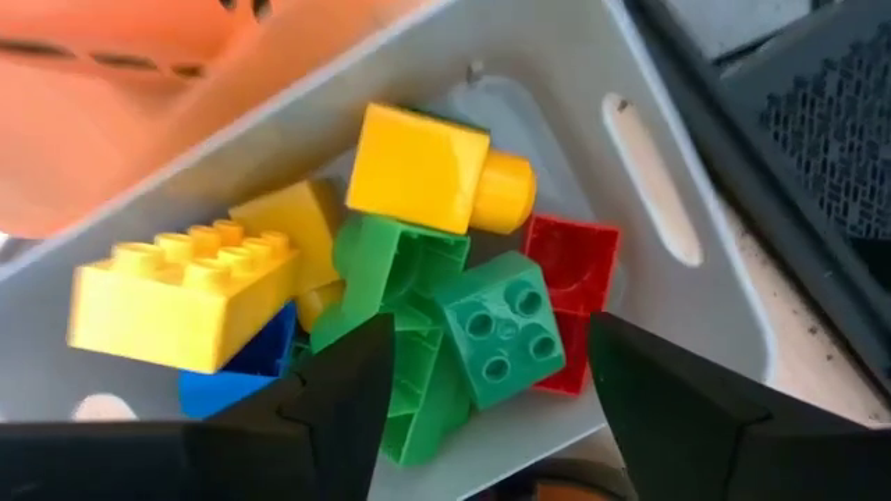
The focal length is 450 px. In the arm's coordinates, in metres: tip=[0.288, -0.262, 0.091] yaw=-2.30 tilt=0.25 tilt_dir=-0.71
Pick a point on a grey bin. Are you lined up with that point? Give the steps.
Grey bin: at (515, 64)
Spot straight below the gripper: (483, 307)
Error right in the picture ≈ 0.014 m
Error up in the picture ≈ 0.081 m
Picture right, in the arm's axes = (cos(yaw), sin(yaw)) = (cos(-2.30), sin(-2.30)) = (-0.666, -0.746)
Picture up, in the arm's axes = (-sin(yaw), cos(yaw)) = (0.746, -0.666)
Move = error right · picture right + error up · picture up = 0.014 · (-0.666, -0.746) + 0.081 · (0.746, -0.666) = (0.051, -0.064) m
Goal = tip + move = (0.288, -0.262) + (0.051, -0.064) = (0.339, -0.326) m
Distance to move = √(0.051² + (-0.064)²) = 0.082 m
Lined up (within 0.02 m)? 0.082 ≥ 0.02, so no
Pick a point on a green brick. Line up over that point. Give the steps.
Green brick: at (493, 301)
Spot straight below the gripper: (483, 307)
Error right in the picture ≈ 0.002 m
Error up in the picture ≈ 0.002 m
Picture right, in the arm's axes = (cos(yaw), sin(yaw)) = (cos(-2.30), sin(-2.30)) = (-0.666, -0.746)
Picture up, in the arm's axes = (-sin(yaw), cos(yaw)) = (0.746, -0.666)
Move = error right · picture right + error up · picture up = 0.002 · (-0.666, -0.746) + 0.002 · (0.746, -0.666) = (0.000, -0.003) m
Goal = tip + move = (0.288, -0.262) + (0.000, -0.003) = (0.288, -0.265) m
Distance to move = √(0.000² + (-0.003)²) = 0.003 m
Lined up before moving (within 0.02 m)? 0.003 < 0.02, so yes
